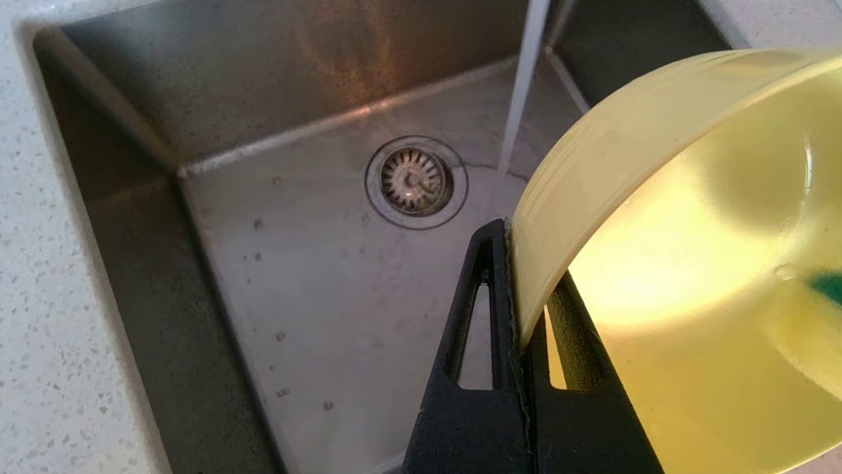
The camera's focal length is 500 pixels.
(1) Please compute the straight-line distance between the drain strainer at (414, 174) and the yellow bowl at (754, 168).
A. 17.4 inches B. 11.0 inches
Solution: A. 17.4 inches
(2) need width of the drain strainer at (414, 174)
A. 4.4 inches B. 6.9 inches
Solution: A. 4.4 inches
